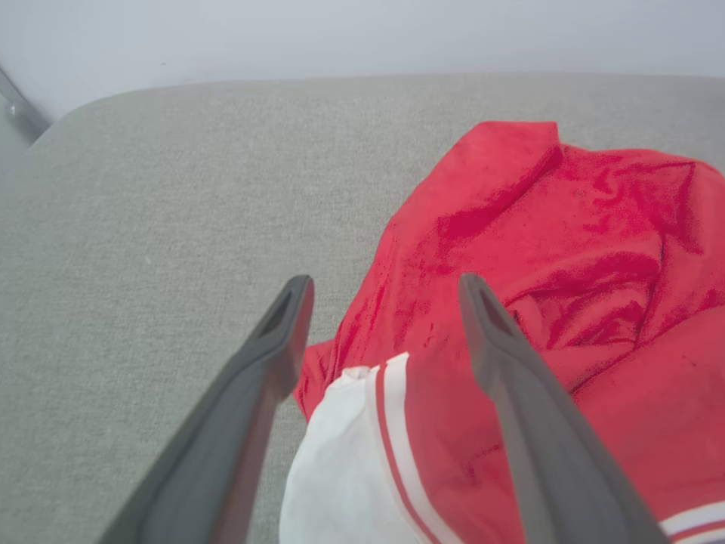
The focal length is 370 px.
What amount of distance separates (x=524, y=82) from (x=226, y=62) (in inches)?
18.04

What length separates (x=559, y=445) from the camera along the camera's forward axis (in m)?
0.059

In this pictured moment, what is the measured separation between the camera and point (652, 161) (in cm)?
23.9

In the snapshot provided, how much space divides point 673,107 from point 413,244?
0.337m

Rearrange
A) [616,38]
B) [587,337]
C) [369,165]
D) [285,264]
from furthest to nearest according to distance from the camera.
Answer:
[616,38] → [369,165] → [285,264] → [587,337]

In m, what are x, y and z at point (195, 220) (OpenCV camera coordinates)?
(-0.124, -0.039, 0.287)

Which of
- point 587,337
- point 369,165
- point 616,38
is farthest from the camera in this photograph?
point 616,38

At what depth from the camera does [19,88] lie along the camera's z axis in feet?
2.108

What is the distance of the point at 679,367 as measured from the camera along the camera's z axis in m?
0.160

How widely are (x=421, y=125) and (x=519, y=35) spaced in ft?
1.104

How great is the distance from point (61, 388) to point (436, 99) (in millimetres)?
374

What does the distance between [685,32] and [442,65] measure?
377mm

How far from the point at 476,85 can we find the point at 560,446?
0.403 meters

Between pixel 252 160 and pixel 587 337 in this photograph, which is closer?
pixel 587 337

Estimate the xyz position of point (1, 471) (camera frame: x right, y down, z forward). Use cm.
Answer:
(-19.3, 10.7, 20.6)

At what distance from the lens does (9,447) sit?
8.35 inches

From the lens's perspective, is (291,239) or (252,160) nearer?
(291,239)

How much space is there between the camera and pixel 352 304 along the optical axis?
8.79 inches

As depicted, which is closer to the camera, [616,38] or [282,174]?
[282,174]

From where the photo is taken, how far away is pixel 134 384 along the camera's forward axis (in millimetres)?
224

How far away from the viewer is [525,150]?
9.61 inches

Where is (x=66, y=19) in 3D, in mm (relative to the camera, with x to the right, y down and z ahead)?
(-435, -370, 542)

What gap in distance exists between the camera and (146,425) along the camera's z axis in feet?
0.696
